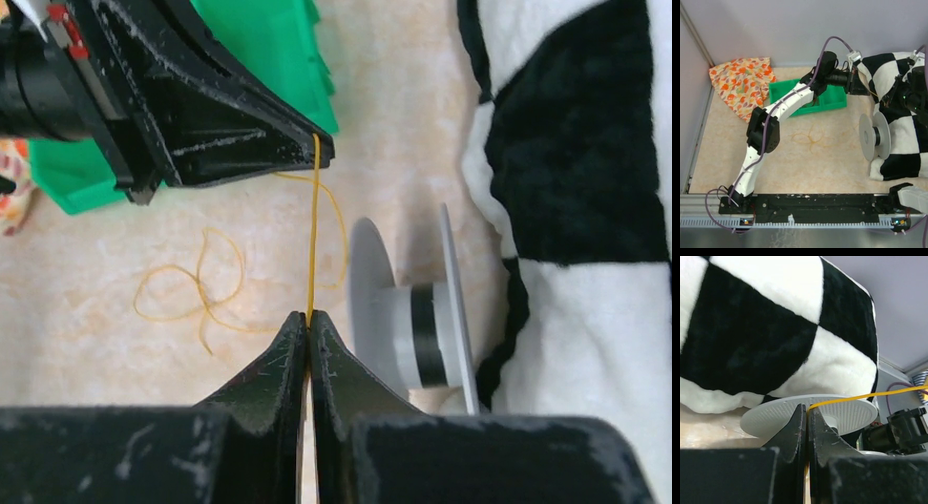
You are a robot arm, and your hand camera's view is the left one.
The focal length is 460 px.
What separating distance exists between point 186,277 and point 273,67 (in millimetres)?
268

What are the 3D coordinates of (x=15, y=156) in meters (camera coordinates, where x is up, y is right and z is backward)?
(0.130, -0.434, -0.597)

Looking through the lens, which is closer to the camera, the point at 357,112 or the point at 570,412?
the point at 570,412

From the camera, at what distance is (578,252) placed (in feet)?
0.908

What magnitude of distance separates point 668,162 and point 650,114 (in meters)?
0.028

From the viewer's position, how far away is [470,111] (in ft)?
1.517

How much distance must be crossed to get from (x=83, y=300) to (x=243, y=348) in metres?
0.242

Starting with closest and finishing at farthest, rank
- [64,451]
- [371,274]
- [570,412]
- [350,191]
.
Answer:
[64,451] < [570,412] < [371,274] < [350,191]

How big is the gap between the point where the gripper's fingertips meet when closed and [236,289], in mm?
388

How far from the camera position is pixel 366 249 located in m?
0.349

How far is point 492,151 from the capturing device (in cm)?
36.9

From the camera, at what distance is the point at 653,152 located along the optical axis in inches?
9.90

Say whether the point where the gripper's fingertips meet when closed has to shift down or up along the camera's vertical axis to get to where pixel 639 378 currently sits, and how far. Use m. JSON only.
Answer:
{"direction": "down", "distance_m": 0.049}

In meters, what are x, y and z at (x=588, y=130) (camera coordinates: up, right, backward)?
(0.072, 0.150, -0.274)

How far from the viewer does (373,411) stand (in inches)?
2.90

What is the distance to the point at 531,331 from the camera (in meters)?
0.351

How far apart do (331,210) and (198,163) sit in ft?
0.874

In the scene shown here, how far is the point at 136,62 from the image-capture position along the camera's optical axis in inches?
7.49

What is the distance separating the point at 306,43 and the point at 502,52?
182 mm

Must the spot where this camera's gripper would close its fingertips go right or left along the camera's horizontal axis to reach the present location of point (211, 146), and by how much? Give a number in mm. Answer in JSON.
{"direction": "left", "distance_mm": 56}

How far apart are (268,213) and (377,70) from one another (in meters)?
0.196

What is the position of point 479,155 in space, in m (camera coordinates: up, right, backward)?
(0.084, 0.124, -0.397)

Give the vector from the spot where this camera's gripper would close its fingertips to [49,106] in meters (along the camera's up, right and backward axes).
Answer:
(0.090, -0.126, -0.059)

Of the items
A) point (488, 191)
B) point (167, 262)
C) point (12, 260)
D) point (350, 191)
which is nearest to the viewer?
point (488, 191)

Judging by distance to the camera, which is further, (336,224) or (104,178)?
(104,178)

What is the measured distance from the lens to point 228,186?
0.534 meters

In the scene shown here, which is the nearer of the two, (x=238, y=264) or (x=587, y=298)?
(x=587, y=298)
